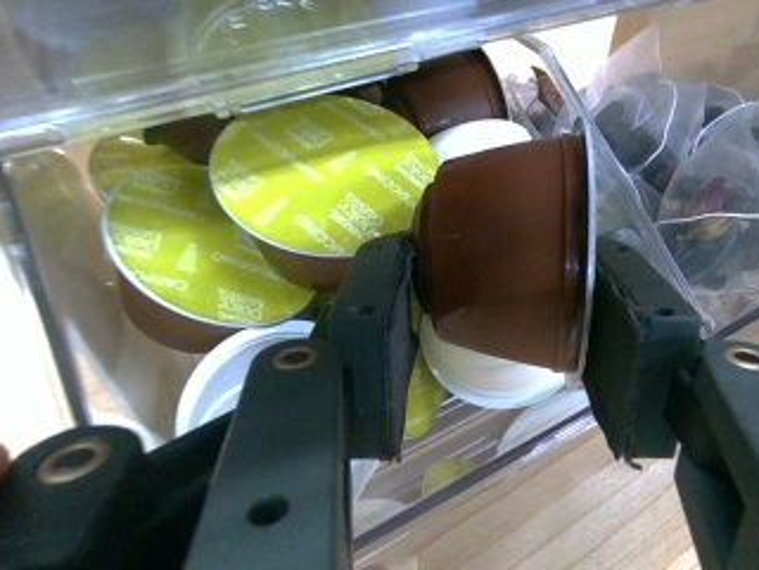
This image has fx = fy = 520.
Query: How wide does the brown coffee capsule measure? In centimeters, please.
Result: 3.2 cm
